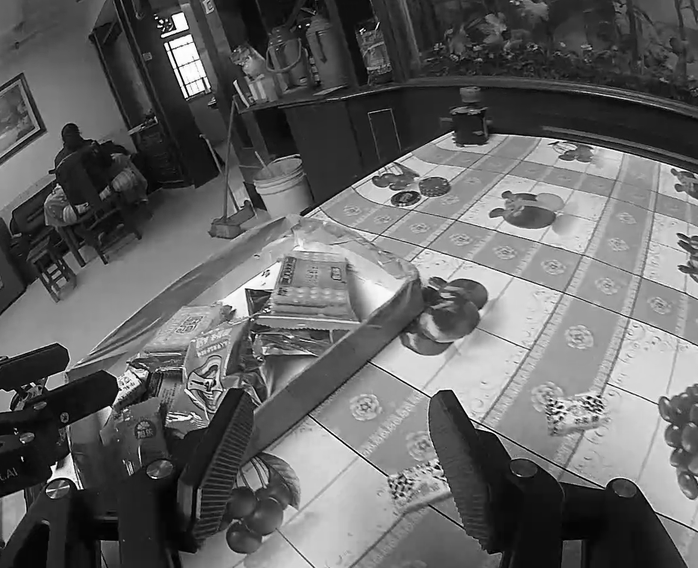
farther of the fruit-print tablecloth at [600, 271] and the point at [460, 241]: point at [460, 241]
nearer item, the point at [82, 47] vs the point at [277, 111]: point at [277, 111]
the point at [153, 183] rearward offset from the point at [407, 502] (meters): 3.66
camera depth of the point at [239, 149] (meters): 2.31
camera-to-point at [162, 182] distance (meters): 3.80
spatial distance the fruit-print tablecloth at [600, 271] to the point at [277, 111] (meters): 2.06
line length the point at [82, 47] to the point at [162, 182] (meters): 2.41
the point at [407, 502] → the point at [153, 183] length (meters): 4.53
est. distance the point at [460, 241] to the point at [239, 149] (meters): 2.30
